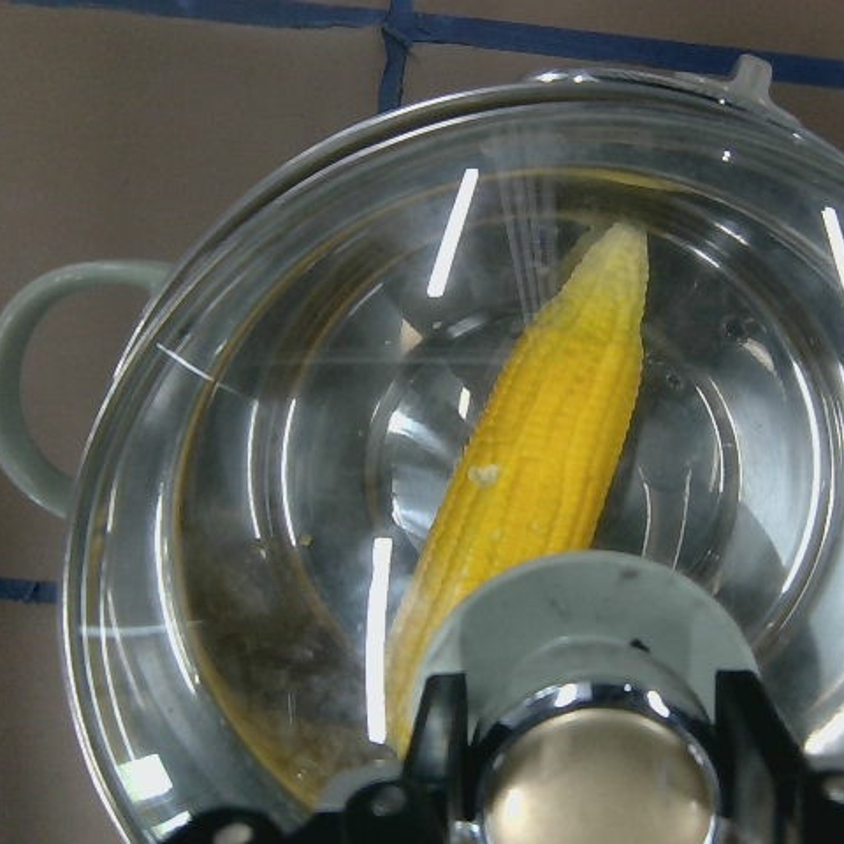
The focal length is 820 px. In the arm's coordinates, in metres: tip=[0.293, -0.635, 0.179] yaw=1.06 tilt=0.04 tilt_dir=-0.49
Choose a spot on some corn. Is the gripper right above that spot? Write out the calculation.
Corn: at (528, 491)
Going straight down, the gripper lands at: (589, 716)
Offset right in the picture ≈ -0.012 m
Offset up in the picture ≈ 0.025 m
Picture right, in the arm's axes = (cos(yaw), sin(yaw)) = (cos(1.06), sin(1.06)) = (0.489, 0.872)
Picture up, in the arm's axes = (-sin(yaw), cos(yaw)) = (-0.872, 0.489)
Move = offset right × picture right + offset up × picture up = -0.012 × (0.489, 0.872) + 0.025 × (-0.872, 0.489) = (-0.028, 0.002) m
Goal = tip + move = (0.293, -0.635) + (-0.028, 0.002) = (0.265, -0.633) m
Length of the move = √((-0.028)² + 0.002²) = 0.028 m
Lined up (within 0.02 m)? 0.028 ≥ 0.02, so no
